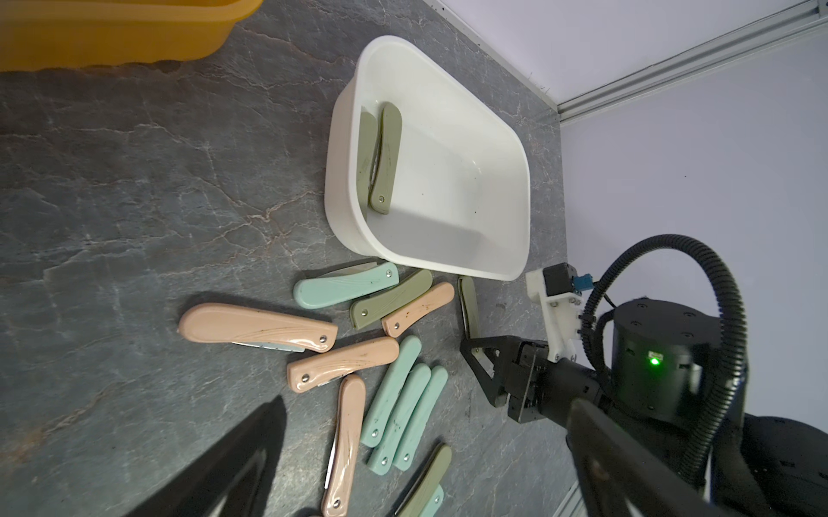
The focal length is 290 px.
> gripper has to go right for the yellow bin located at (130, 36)?
no
> Tell me the along-axis distance from the gripper's tips to the white storage box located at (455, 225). In inches, please. Number only.
10.7
> Forward gap along the gripper's axis between gripper tips and the yellow bin? In inches, please. Number only.
3.9
> does the gripper's pointing line pass within 1 inch of the white storage box
no
